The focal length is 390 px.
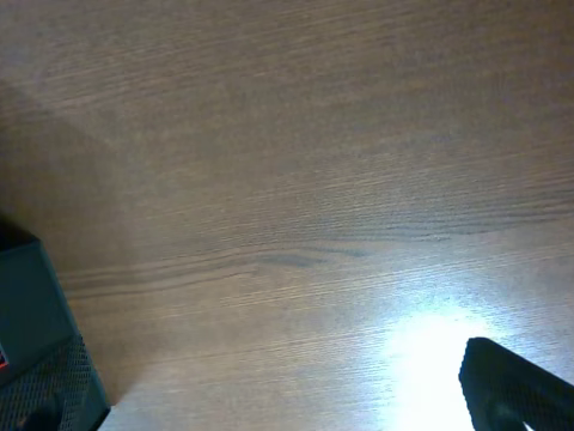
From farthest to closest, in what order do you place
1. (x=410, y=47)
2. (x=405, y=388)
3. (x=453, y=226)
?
(x=405, y=388) → (x=453, y=226) → (x=410, y=47)

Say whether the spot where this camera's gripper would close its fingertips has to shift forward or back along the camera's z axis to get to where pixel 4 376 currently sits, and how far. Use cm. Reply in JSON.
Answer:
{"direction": "back", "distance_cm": 2.7}

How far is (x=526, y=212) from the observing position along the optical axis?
0.35 metres

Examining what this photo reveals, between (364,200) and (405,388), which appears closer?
(364,200)

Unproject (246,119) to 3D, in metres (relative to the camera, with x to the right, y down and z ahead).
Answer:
(-0.035, -0.083, 0.334)

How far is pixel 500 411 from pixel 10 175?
0.40m

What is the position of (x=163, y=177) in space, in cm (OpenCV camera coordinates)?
(-11.0, -3.4, 34.1)

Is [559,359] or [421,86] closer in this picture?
[421,86]

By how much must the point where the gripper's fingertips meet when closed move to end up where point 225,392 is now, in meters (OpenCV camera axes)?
(-0.057, 0.137, 0.279)

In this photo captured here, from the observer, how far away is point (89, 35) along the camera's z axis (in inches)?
12.75

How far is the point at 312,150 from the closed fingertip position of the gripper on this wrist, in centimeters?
26.1

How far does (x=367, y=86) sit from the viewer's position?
330mm

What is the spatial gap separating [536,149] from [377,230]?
151 millimetres

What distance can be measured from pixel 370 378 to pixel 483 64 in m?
0.30

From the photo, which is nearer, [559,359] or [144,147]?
[144,147]

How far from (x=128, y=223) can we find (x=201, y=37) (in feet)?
0.57

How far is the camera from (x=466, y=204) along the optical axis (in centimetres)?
34.5

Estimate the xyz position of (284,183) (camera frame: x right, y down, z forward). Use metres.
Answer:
(-0.003, -0.028, 0.342)

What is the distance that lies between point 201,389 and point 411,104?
0.33m

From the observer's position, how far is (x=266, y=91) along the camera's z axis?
33.0 cm

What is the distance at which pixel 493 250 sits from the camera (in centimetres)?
35.1

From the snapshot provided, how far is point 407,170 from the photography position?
0.34 m

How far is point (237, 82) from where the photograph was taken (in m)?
0.33

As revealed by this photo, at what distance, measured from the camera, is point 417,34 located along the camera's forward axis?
323 millimetres

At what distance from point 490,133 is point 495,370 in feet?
0.99

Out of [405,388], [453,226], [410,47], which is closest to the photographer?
[410,47]

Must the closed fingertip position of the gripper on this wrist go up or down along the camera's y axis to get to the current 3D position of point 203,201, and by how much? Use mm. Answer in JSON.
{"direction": "up", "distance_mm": 47}
